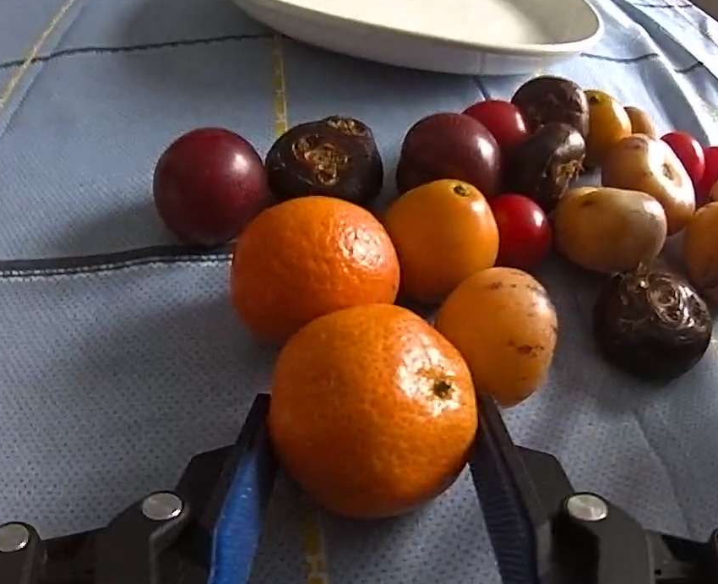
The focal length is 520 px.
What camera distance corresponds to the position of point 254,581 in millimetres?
107

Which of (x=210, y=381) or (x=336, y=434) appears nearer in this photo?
(x=336, y=434)

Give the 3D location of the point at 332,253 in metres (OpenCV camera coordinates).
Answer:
(-0.006, -0.009, 0.123)

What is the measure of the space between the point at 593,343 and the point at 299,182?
0.11 meters

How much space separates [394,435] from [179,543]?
45 millimetres

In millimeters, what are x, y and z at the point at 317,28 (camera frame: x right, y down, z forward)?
(-20, -124, 222)

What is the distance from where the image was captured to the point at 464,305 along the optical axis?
130 mm

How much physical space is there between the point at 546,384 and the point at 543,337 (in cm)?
3.2

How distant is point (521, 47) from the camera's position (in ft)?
0.72

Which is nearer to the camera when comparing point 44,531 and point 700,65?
point 44,531

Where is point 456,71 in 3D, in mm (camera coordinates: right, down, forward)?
(48, -108, 237)

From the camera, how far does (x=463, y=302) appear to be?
131mm

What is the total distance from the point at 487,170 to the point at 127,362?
13.2 cm

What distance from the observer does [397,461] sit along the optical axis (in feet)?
0.32

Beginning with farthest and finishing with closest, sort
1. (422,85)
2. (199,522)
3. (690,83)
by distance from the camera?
(690,83) > (422,85) > (199,522)

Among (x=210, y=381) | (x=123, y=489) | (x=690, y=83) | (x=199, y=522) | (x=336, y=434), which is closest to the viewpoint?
(x=199, y=522)

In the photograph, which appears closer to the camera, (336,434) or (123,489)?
(336,434)

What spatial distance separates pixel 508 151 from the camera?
0.18m

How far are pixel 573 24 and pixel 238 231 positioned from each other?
277mm

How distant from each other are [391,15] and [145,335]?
0.26 meters

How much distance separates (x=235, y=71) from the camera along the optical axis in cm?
24.7

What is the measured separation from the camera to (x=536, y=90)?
7.96 inches

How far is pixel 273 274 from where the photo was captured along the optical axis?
0.401 ft
